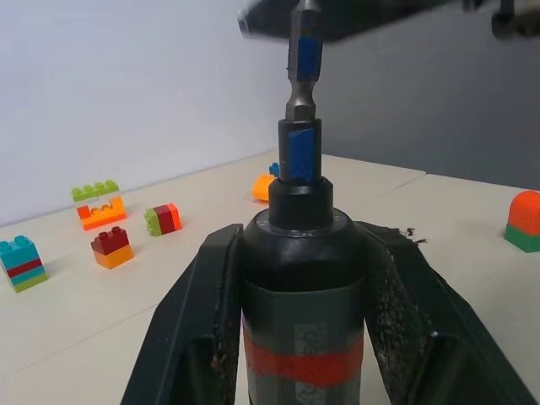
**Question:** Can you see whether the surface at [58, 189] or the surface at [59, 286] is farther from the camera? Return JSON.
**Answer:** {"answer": "surface at [58, 189]"}

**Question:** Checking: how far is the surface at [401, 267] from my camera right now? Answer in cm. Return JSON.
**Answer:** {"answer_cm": 6.8}

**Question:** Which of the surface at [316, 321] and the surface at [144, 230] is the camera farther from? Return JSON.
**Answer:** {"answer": "surface at [144, 230]"}

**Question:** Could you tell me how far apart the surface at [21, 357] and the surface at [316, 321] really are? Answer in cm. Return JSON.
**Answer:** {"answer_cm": 28.4}

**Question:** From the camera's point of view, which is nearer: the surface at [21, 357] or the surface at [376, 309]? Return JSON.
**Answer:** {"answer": "surface at [376, 309]"}

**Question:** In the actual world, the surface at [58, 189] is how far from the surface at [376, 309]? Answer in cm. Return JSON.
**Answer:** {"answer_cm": 63.6}

